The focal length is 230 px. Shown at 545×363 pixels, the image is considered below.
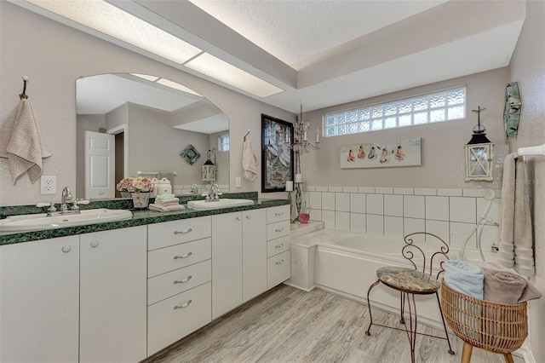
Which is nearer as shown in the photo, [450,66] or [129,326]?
[129,326]

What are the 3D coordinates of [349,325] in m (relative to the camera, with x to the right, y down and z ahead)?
(0.63, 1.17, 1.89)

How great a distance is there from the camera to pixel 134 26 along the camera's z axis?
1.58 m

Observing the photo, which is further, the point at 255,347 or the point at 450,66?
the point at 450,66

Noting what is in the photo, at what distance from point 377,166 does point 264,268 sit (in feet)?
5.92

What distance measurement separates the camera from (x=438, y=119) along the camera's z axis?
247 centimetres

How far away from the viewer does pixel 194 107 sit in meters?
2.27

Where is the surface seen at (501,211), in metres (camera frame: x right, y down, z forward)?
(1.31, 0.17, 1.32)

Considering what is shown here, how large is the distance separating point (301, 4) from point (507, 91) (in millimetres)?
1679

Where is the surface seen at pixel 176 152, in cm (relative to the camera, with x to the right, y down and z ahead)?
(-90, -27, 217)

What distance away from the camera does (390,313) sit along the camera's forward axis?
206cm

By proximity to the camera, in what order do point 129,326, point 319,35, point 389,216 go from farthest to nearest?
1. point 389,216
2. point 319,35
3. point 129,326

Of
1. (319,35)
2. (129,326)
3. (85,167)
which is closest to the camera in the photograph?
(129,326)

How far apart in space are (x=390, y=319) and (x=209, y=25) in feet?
9.12

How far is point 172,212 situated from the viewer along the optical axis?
1647 mm

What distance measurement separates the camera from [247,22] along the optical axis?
1897 mm

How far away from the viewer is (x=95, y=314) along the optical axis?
121cm

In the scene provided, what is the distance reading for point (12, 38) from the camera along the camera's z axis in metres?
1.32

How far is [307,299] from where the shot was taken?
7.54 feet

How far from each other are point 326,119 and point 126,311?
10.1 ft

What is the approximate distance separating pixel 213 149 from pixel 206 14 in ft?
3.87

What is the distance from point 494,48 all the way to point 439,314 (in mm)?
2088

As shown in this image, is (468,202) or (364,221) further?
(364,221)
